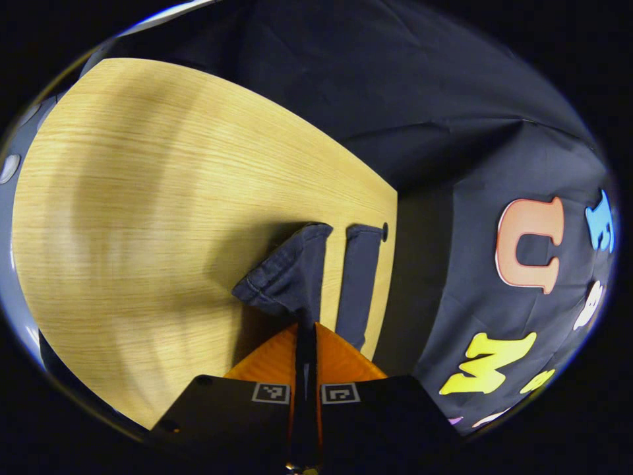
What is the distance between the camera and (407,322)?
1.902 ft

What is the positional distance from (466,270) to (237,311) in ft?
1.905

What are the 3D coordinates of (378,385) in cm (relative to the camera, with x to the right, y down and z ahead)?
(2.5, 6.5, 6.0)

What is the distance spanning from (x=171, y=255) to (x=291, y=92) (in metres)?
0.522

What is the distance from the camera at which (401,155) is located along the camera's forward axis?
1.859 ft

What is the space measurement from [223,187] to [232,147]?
0.042 metres

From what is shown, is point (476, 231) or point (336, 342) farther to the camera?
point (476, 231)

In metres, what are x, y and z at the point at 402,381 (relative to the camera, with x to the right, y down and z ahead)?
(0.035, 0.065, 0.060)

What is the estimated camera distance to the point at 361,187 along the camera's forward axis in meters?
0.385

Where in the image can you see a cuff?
(287, 277)

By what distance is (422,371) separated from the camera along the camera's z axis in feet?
1.724

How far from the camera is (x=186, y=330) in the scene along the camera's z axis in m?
0.127

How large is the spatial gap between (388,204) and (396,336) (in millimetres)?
486

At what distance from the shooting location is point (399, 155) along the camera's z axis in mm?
570

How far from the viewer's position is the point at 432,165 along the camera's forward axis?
1.705ft

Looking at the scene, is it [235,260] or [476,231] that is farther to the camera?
[476,231]

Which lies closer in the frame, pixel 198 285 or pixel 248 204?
pixel 198 285

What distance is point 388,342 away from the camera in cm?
61.9
